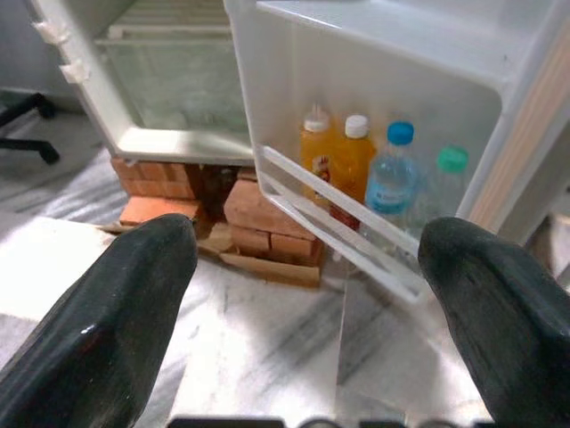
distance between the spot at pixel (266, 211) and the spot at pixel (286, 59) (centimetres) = 34.5
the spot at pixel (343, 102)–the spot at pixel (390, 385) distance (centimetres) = 55.2
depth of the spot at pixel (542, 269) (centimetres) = 6.7
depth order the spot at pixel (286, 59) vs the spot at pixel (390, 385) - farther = spot at pixel (390, 385)
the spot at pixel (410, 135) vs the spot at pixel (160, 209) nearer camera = spot at pixel (410, 135)
